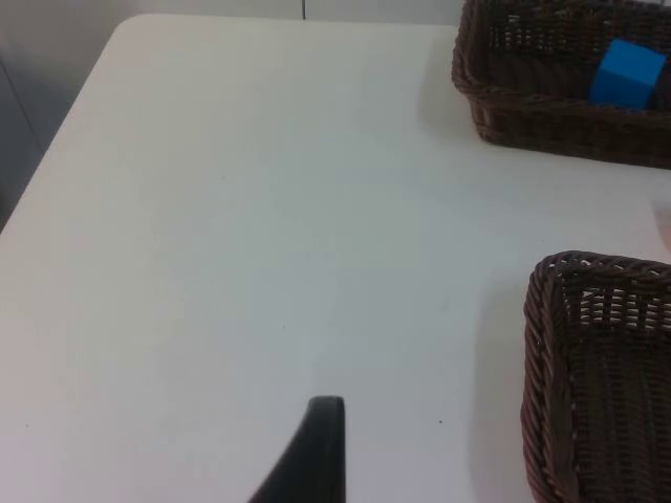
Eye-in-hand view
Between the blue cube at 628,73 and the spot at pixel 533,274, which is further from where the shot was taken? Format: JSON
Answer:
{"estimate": "blue cube at 628,73"}
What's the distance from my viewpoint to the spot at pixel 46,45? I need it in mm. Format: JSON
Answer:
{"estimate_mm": 806}
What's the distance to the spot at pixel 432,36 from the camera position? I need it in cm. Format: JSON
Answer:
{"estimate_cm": 73.4}
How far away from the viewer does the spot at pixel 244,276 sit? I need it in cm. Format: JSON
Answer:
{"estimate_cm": 50.4}
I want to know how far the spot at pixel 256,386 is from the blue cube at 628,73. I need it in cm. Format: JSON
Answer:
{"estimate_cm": 41.6}
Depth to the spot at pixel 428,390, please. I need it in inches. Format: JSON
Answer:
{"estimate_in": 17.3}
